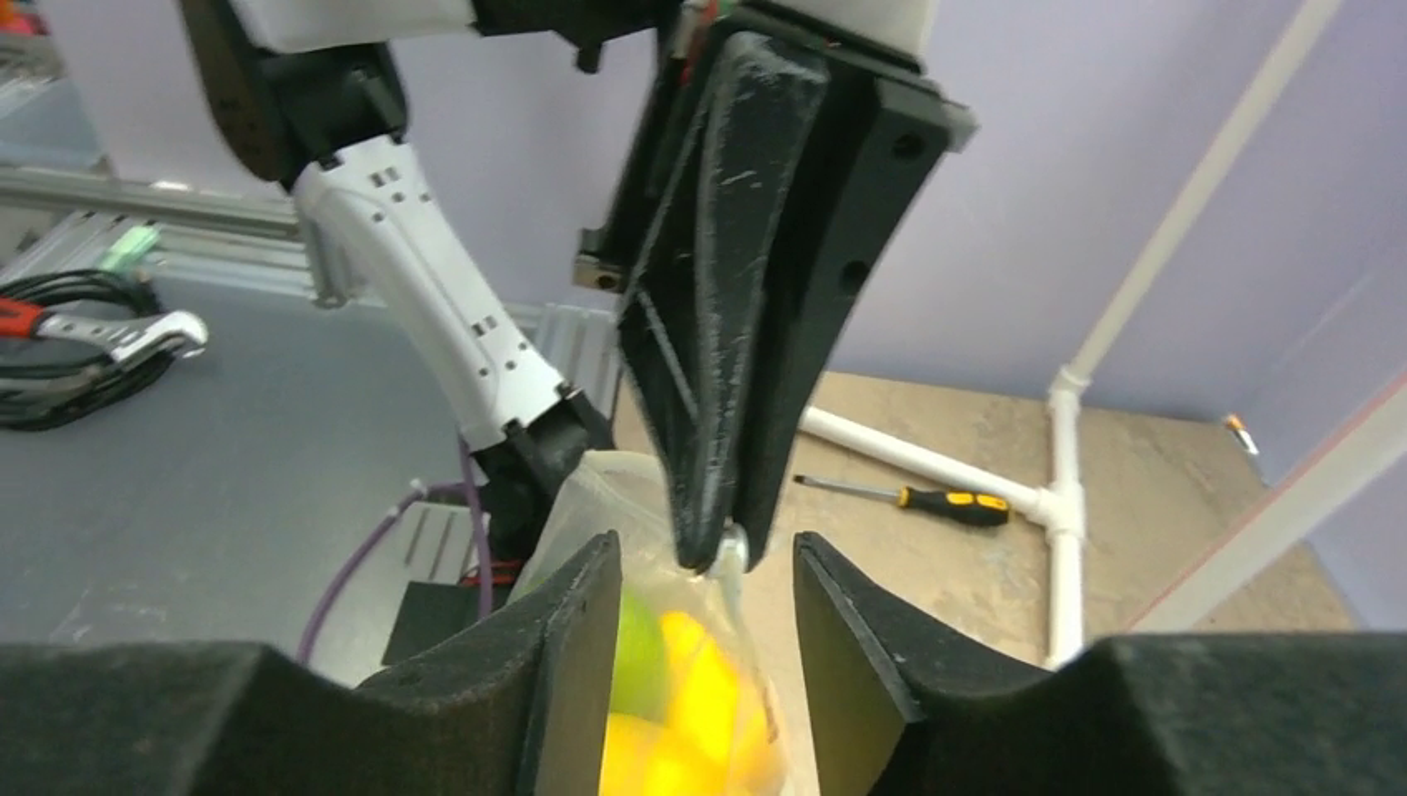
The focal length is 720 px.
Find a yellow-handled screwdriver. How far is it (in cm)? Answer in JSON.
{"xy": [979, 509], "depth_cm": 65.2}
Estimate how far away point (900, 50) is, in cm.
17.1
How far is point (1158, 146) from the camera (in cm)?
64.4
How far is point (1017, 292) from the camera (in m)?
0.755
